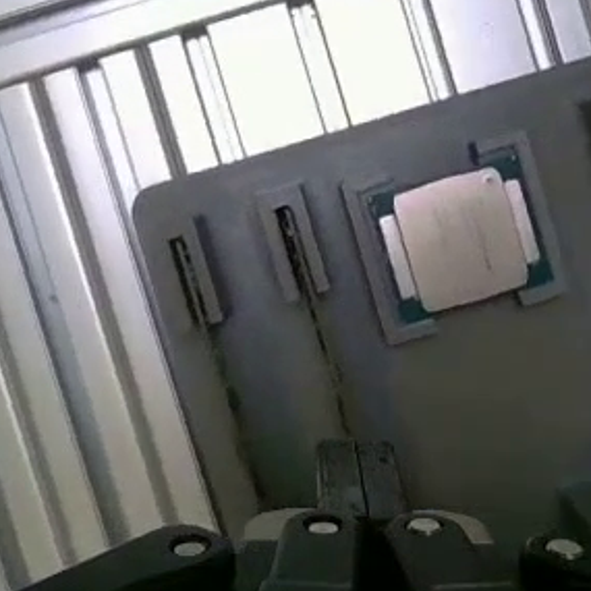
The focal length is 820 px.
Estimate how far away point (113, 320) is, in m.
0.30
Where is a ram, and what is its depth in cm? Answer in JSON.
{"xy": [320, 341], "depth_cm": 28.5}
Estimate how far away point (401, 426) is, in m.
0.29
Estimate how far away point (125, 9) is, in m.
0.30
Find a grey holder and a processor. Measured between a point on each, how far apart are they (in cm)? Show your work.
Grey holder: at (502, 392), depth ≈ 28.6 cm
Processor: at (461, 243), depth ≈ 27.2 cm
Offset across the image ≈ 5.6 cm
Depth offset = 28.6 - 27.2 = 1.4 cm
Total distance = √(offset across the image² + depth offset²) = √(5.6² + 1.4²) = 5.8 cm
